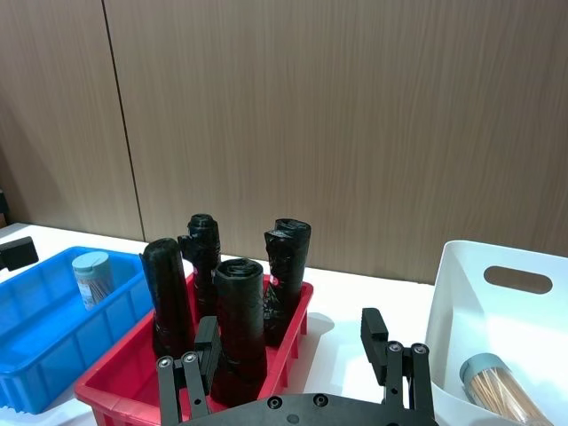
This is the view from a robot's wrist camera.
estimated depth of pixel (247, 212) ... 66 cm.
pixel (118, 180) or the swab jar at (92, 276) in front ... The swab jar at (92, 276).
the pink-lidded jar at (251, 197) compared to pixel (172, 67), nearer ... No pink-lidded jar in this image.
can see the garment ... Nope.
pixel (40, 58) depth estimate ... 68 cm.
